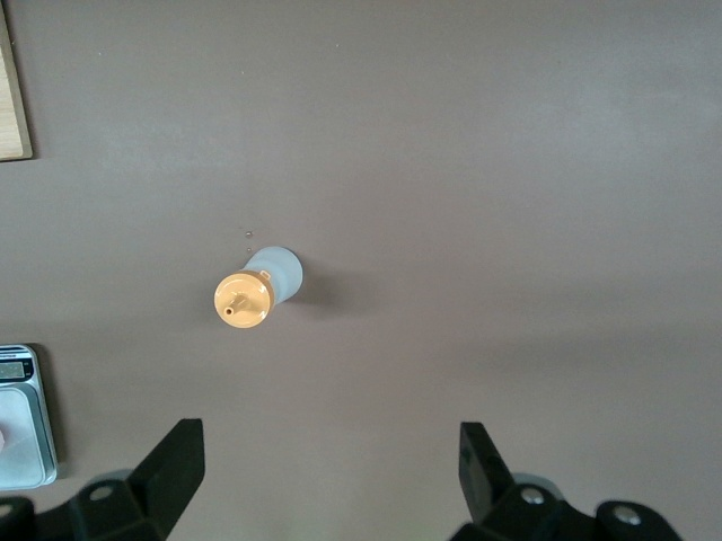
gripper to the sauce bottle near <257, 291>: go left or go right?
left
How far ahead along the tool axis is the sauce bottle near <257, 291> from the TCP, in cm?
about 24.9cm
